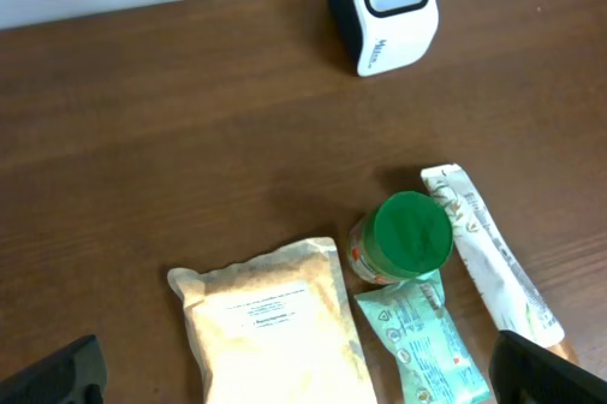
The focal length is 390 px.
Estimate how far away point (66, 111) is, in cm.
37.1
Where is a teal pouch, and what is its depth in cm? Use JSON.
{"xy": [445, 386], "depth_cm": 32.1}
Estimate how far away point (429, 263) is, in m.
0.296
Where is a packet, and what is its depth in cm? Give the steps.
Location: (271, 328)
Endpoints: (201, 368), (356, 332)
Apparent span = √((356 - 201)² + (368 - 332)²) = 159 px
Physical span ≈ 13.3 cm
Depth = focal length · physical span / apparent span = 390 · 13.3 / 159 = 32.6 cm
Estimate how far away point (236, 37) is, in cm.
42.1
